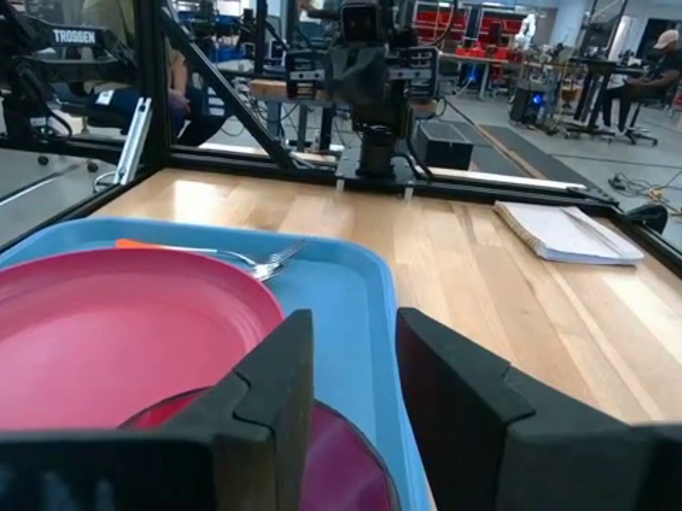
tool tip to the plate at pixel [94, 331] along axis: 7.9 in
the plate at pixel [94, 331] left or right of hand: left
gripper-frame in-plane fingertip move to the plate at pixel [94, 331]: left 7.0 in; down 4.6 in
